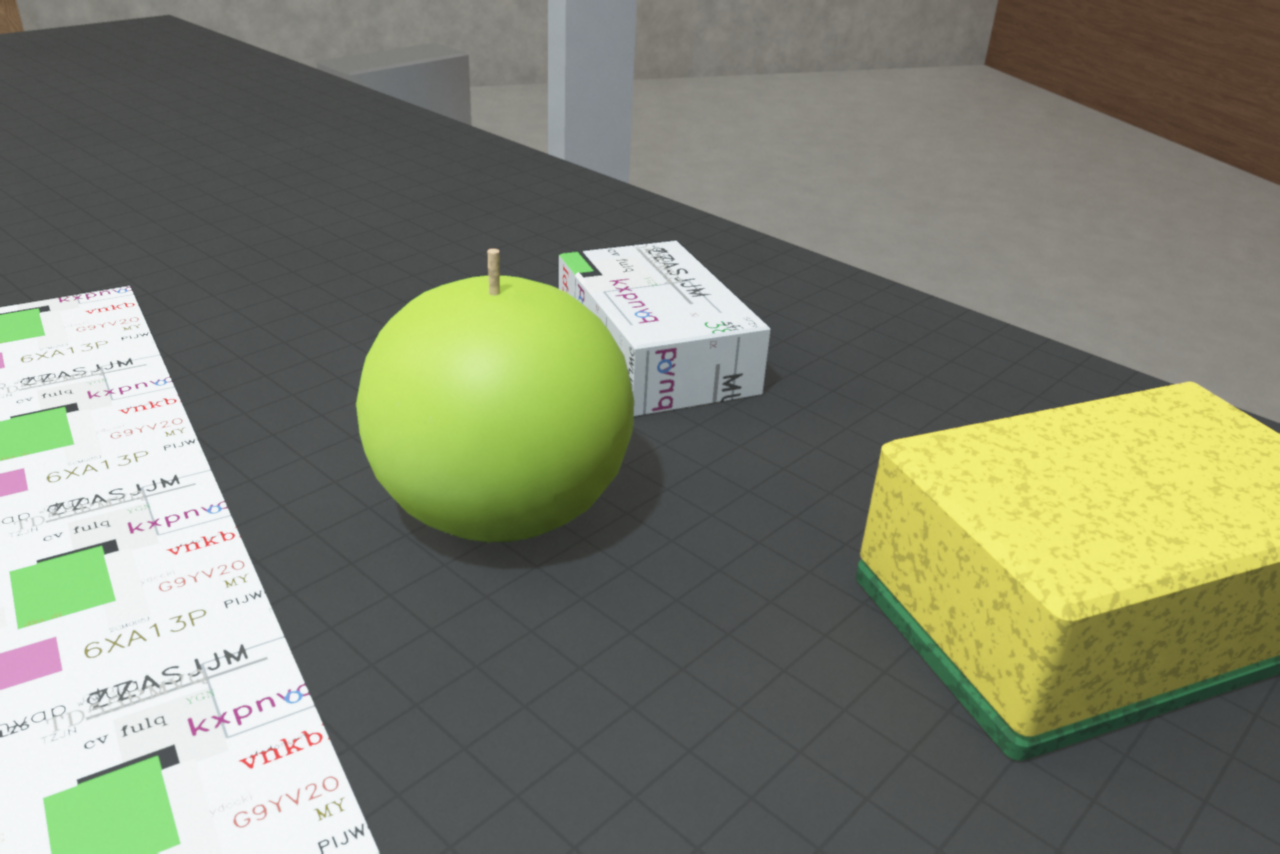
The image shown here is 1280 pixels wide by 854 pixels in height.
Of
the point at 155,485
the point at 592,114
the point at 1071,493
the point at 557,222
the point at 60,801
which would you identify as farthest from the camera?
the point at 592,114

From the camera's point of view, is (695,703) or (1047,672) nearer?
(1047,672)

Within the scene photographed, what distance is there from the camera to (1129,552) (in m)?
0.199

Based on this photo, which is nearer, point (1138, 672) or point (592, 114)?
point (1138, 672)

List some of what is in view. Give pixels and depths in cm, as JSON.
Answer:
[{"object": "box", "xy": [670, 324], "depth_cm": 30.6}]

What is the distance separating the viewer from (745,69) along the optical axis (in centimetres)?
382.2

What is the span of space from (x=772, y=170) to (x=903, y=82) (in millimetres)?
1233

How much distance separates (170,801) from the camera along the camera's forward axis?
0.618 ft

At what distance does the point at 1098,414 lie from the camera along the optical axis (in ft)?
0.794

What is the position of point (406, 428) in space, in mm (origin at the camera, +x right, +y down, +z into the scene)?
(-50, 0, 223)

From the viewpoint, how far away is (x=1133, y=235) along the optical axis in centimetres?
262.5

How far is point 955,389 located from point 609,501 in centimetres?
12.7

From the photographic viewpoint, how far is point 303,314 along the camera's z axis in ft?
1.159

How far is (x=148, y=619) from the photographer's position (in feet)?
0.745

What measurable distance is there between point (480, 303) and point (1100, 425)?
143mm

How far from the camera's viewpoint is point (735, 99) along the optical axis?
11.614 ft

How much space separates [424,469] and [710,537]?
0.249 ft

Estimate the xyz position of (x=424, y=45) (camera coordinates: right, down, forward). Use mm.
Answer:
(-359, -635, 1740)
